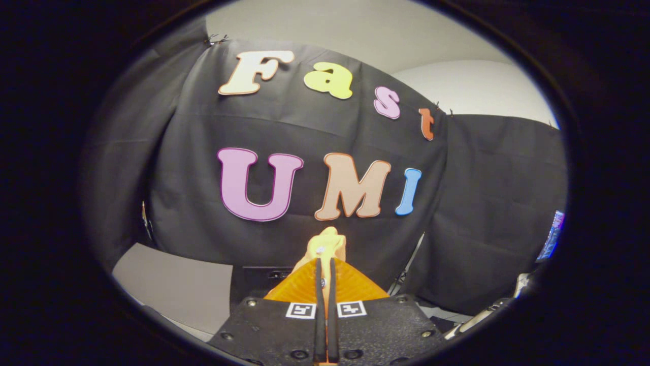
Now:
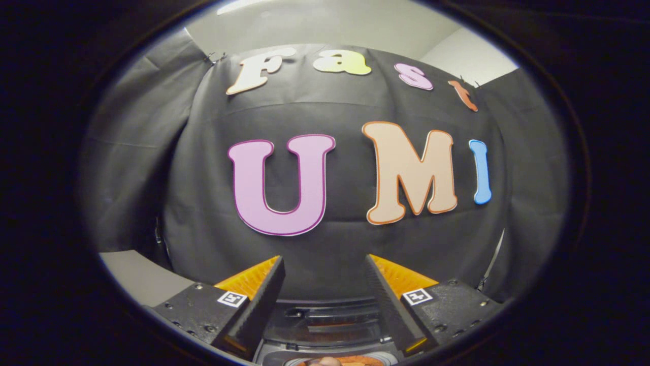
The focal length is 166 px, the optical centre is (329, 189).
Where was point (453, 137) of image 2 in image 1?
[392, 166]
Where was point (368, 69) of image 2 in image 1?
[350, 93]
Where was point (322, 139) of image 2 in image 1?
[294, 160]
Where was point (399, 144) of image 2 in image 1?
[347, 171]
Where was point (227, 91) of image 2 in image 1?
[220, 90]
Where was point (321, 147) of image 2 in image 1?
[293, 166]
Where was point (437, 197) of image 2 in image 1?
[365, 207]
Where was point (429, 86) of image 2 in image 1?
[396, 115]
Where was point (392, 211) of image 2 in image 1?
[331, 213]
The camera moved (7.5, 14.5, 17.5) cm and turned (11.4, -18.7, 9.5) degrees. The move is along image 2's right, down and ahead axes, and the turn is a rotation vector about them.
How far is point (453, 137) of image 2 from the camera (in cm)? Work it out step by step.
Match in image 1: (392, 166)
Lens distortion: too large to triangulate
Depth ≈ 44.0 cm
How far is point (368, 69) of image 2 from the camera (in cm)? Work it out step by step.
Match in image 1: (350, 93)
Lens distortion: too large to triangulate
Depth ≈ 44.5 cm
